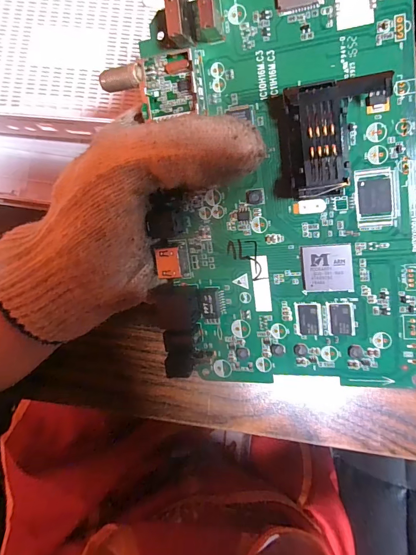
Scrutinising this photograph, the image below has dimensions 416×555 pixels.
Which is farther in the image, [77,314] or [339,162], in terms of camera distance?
[77,314]

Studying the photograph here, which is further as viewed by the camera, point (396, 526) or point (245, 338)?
point (396, 526)

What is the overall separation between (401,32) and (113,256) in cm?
13.6

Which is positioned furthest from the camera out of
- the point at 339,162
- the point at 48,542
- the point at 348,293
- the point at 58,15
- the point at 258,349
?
the point at 48,542

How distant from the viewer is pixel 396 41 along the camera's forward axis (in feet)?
0.356

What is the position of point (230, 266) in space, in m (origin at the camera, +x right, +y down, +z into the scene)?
(0.011, -0.006, 0.154)

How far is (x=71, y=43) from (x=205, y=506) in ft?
1.355

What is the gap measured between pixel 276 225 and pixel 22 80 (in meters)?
0.193

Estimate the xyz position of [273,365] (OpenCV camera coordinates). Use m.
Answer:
(0.030, 0.039, 0.162)

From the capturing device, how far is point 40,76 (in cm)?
21.3

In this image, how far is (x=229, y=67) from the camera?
0.129m

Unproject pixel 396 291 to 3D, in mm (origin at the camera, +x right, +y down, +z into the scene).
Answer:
(76, 5, 135)

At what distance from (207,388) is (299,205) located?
15.2cm

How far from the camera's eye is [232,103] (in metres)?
0.133

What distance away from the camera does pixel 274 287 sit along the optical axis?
151 millimetres

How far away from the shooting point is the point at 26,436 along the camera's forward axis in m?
0.388

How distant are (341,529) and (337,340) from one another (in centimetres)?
38.7

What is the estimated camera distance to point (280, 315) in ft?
0.505

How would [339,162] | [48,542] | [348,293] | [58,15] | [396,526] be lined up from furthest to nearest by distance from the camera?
[396,526] → [48,542] → [58,15] → [348,293] → [339,162]

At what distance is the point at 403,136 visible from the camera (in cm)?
11.7

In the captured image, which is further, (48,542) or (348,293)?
(48,542)

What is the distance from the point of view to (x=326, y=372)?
15.5 cm

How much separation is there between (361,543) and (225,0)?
0.617 metres
